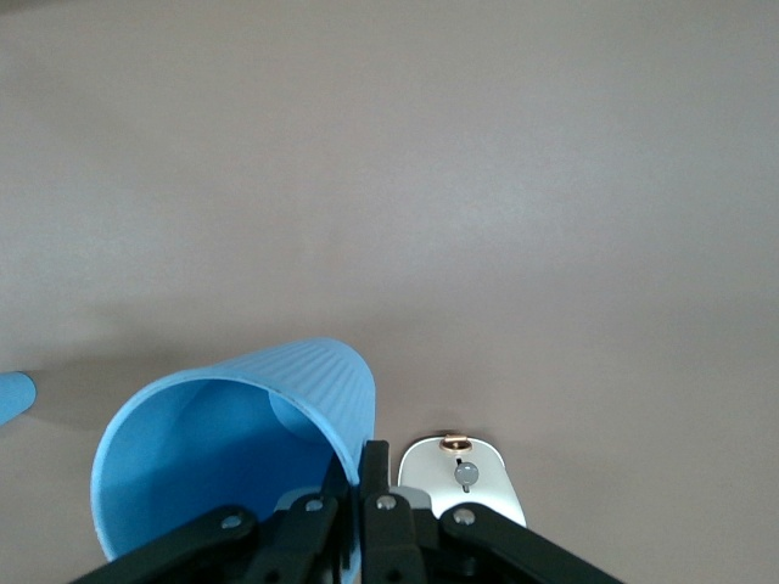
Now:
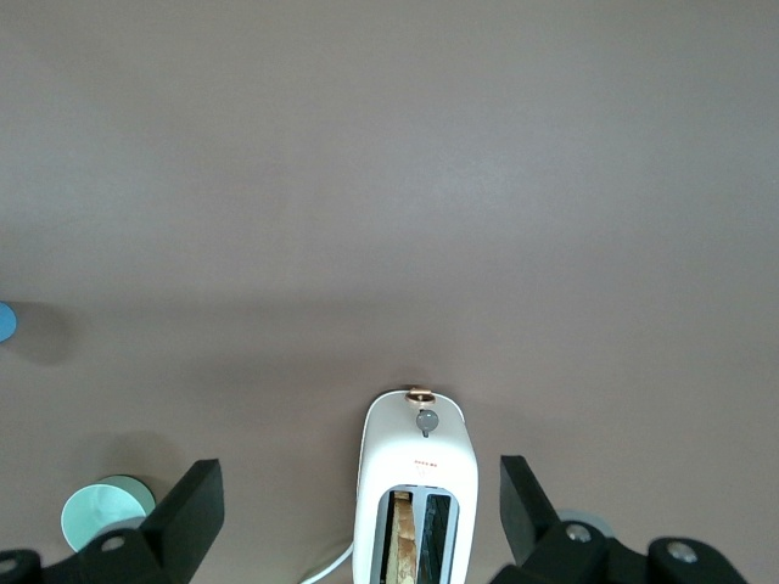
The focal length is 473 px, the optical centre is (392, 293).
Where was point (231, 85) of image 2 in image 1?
[238, 137]
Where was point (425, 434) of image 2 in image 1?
[466, 490]
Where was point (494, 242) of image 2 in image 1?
[520, 274]
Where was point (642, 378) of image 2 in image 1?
[692, 406]
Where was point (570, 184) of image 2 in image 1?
[595, 207]
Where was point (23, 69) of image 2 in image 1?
[34, 141]
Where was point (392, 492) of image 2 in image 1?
hidden
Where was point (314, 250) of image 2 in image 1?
[333, 296]
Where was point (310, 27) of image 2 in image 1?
[313, 72]
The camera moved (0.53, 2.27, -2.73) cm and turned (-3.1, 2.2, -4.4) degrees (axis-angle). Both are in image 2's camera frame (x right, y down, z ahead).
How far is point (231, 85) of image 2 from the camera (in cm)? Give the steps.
Match in image 1: (238, 137)
Lens distortion: small
Without the rotation = (238, 137) rotated by (3.1, -2.2, 4.4) degrees = (228, 93)
Parallax in y = 93 - 85 = 8 px, too small to triangulate
Depth by eye ~ 60.3 cm
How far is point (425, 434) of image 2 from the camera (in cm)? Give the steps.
Match in image 1: (466, 490)
Lens distortion: small
Without the rotation = (466, 490) rotated by (3.1, -2.2, 4.4) degrees = (432, 464)
Parallax in y = 464 - 434 = 30 px
Pixels from centre = 464 - 293 = 171 px
Depth = (focal length * move down - pixels from centre * move ahead) / parallax = (473 * 2.27 - 171 * (-2.73)) / 30 = (1073.71 - (-466.83)) / 30 = 1540.54 / 30 = 51.4 cm
